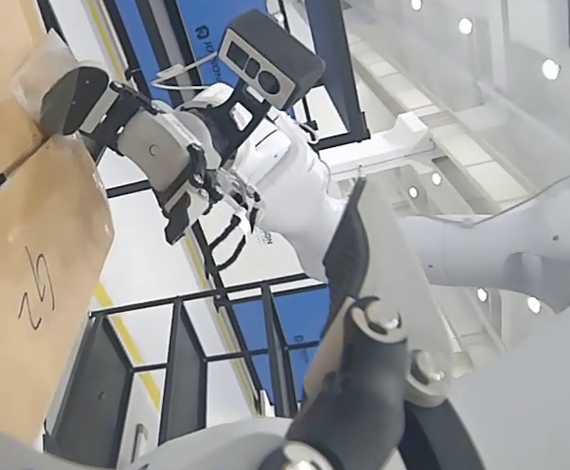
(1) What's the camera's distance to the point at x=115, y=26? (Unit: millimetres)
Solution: approx. 2765 mm
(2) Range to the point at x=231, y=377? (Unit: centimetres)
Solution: approx. 339 cm
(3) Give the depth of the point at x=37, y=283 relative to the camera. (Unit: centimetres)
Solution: approx. 25 cm
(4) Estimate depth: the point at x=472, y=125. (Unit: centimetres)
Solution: approx. 567 cm
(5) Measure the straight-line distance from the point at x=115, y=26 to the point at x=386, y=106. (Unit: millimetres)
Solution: approx. 3968 mm
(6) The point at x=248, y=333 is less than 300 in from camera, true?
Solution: yep
